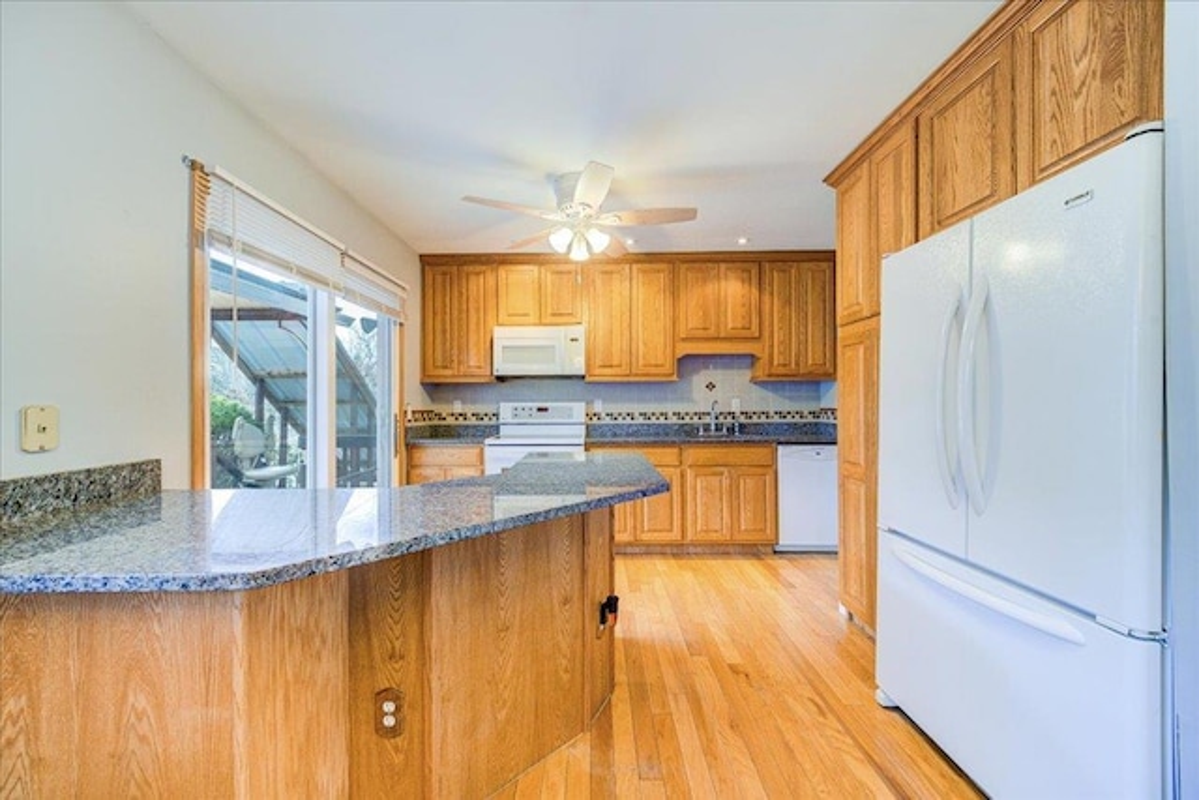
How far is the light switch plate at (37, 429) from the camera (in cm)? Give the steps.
Edge pixels: (39, 404), (39, 453)
True size ≈ 12.1 cm
Size in the image = 453 - 404 = 49 px
Focal length ≈ 510 px
Depth = focal length * true size / size in the image = 510 * 12.1 / 49 = 125.9 cm
